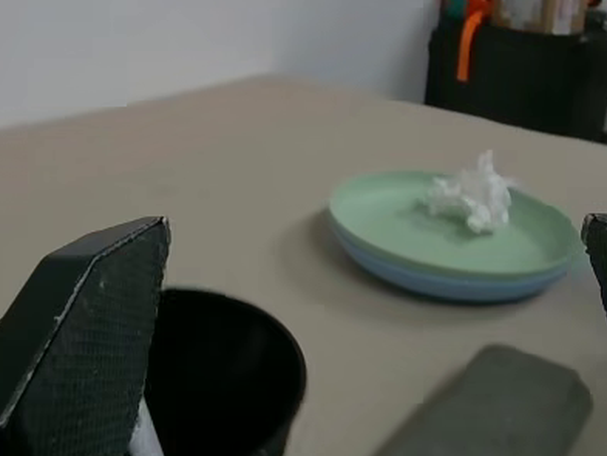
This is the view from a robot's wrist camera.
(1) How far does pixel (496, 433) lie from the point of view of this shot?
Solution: Pixel (496, 433) sits about 253 mm away.
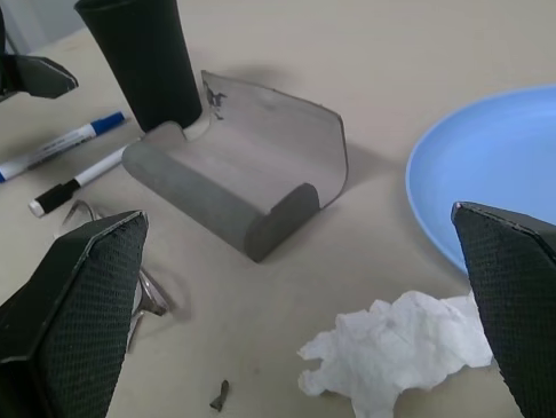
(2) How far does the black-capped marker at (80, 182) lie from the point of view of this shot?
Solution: The black-capped marker at (80, 182) sits about 361 mm away.
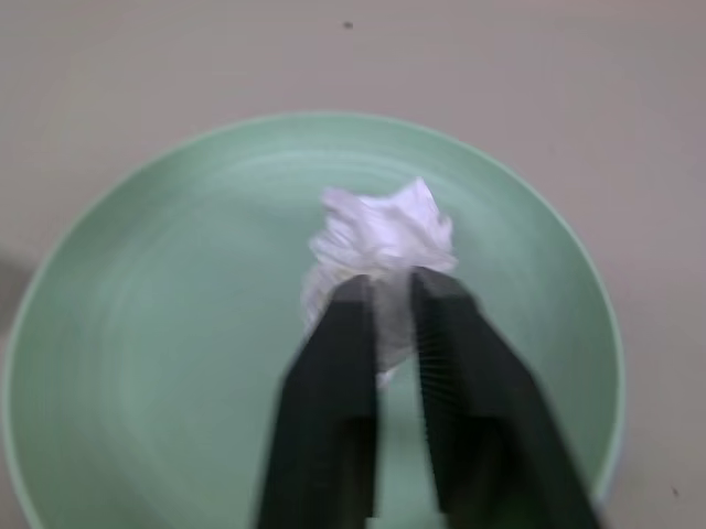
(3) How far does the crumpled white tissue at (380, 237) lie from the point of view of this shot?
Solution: The crumpled white tissue at (380, 237) sits about 115 mm away.
